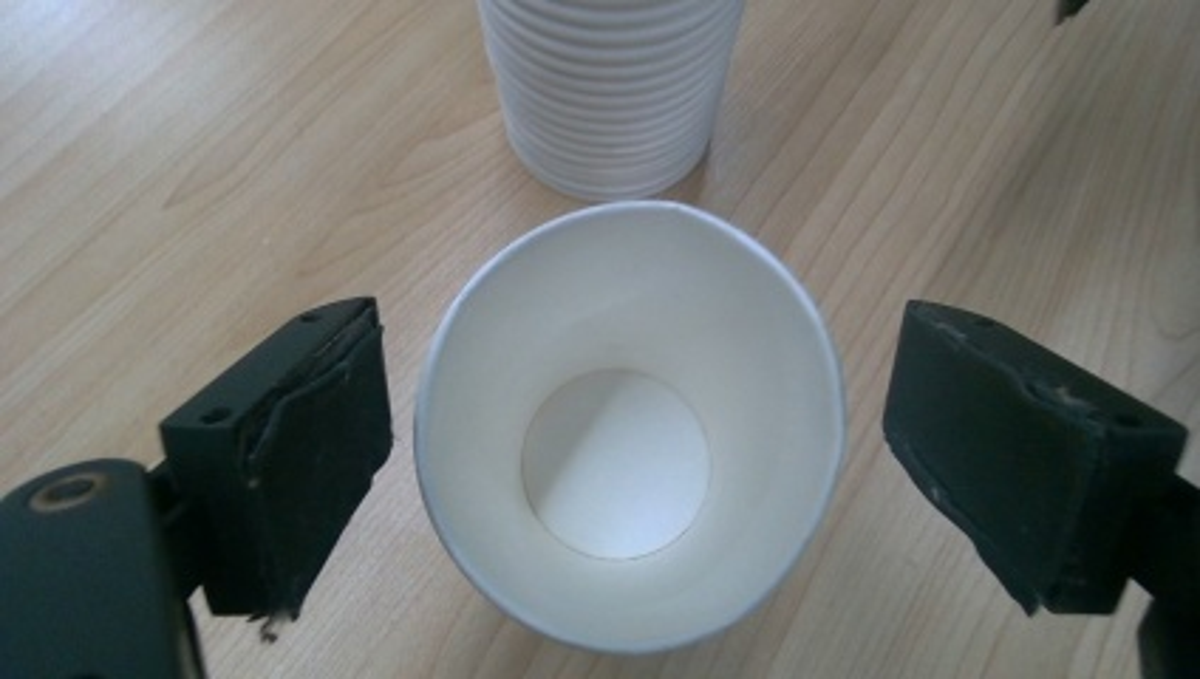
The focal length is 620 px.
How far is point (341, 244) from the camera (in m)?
0.199
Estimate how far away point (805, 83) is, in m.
0.220
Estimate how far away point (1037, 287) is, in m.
0.195
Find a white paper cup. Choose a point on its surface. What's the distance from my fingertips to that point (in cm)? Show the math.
Where the fingertips would meet: at (654, 350), depth ≈ 11.2 cm
White paper cup: at (632, 434), depth ≈ 17.9 cm
Ahead = object depth − fingertip depth = 17.9 − 11.2 = 6.7 cm
Right of the fingertips ≈ 0.0 cm
Down from the fingertips ≈ 2.6 cm
Total distance = √(ahead² + right² + down²) = √(6.7² + 0.0² + 2.6²) = 7.2 cm
